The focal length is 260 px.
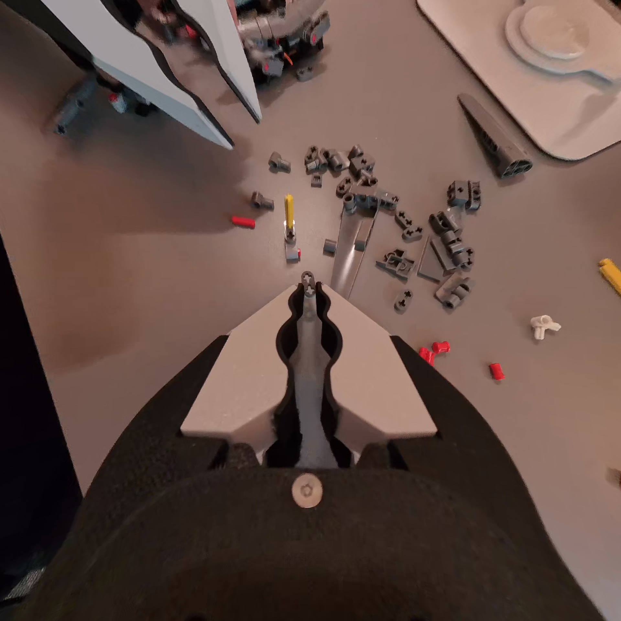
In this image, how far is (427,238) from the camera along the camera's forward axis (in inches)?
7.37

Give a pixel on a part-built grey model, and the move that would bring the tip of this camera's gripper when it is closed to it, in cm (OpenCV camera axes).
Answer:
(285, 37), offset (-2.0, -20.0, 5.3)

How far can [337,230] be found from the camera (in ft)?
0.61

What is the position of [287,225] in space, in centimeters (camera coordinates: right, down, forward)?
(-1.5, -5.5, 16.7)

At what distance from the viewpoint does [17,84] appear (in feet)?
0.66

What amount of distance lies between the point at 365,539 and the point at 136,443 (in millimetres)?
53

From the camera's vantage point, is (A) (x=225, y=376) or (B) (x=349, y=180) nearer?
(A) (x=225, y=376)

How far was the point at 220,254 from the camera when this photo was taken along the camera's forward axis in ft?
0.58

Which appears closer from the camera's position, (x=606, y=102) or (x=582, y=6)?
(x=606, y=102)

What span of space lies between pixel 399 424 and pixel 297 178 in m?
0.18

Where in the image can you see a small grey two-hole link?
(307,279)

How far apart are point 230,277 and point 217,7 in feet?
0.42

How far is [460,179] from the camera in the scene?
202mm

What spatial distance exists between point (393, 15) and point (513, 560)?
14.86 inches

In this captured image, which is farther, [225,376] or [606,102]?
[606,102]

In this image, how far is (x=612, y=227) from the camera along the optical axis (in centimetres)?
19.8

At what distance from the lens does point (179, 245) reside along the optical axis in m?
0.18

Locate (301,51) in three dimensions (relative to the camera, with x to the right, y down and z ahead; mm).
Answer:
(-7, -215, 216)

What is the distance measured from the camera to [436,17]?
24.0 centimetres
